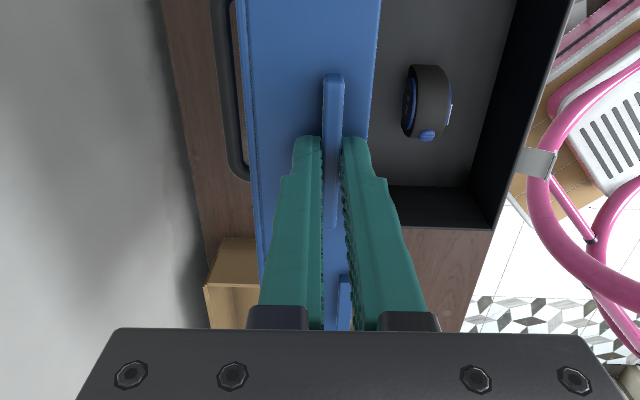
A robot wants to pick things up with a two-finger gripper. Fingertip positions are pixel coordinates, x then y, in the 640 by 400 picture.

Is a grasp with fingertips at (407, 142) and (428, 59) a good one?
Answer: Yes

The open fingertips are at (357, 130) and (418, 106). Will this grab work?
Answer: No

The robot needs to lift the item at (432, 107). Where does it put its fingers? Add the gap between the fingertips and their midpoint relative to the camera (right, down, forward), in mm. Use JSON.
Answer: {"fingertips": [[395, 103], [455, 105]], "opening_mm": 62, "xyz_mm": [110, -100, 384]}

